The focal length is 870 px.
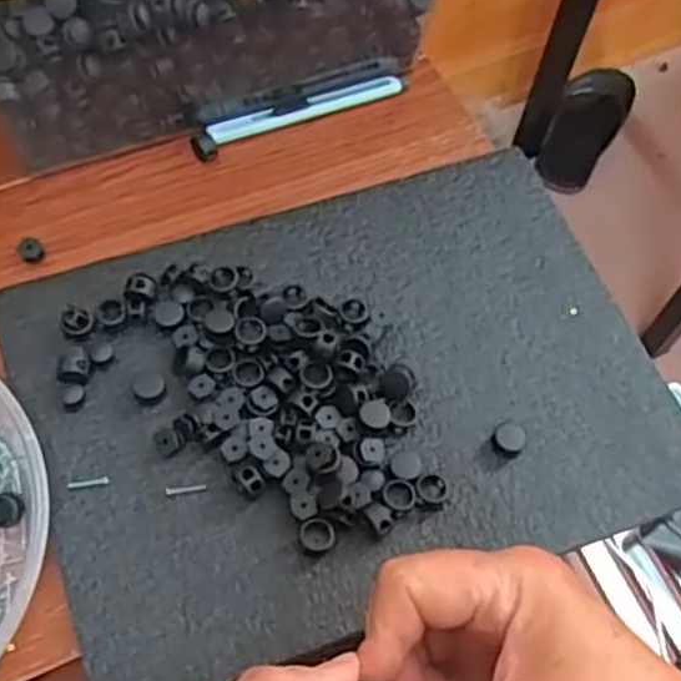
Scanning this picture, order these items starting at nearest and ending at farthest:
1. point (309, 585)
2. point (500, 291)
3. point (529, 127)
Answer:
point (309, 585) → point (500, 291) → point (529, 127)

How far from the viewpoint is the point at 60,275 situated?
0.516 metres

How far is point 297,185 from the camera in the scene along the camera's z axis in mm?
564

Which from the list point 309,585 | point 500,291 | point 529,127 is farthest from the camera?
point 529,127

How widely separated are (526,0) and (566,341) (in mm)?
892

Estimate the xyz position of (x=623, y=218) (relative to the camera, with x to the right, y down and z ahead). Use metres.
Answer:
(0.420, -0.180, 1.308)

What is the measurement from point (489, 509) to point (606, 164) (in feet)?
3.461

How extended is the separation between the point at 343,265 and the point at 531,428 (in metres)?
0.147

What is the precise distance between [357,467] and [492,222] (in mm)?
193

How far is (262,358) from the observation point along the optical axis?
469 millimetres

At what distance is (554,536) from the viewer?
435 mm

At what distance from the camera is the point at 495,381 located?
48.4cm

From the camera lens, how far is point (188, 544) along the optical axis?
423mm

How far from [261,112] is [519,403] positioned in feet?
0.872

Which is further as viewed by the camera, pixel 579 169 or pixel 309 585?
pixel 579 169

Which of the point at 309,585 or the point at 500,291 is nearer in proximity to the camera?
the point at 309,585

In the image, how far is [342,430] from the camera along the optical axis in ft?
1.474

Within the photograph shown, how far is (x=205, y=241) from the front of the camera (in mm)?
528

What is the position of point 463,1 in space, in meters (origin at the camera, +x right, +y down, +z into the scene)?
(0.170, -0.468, 1.238)

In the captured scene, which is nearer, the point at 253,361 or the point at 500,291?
the point at 253,361

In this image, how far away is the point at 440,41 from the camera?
128.6 centimetres

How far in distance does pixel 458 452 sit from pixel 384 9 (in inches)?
11.55

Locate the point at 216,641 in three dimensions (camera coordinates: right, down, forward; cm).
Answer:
(-5.8, 14.1, 39.8)
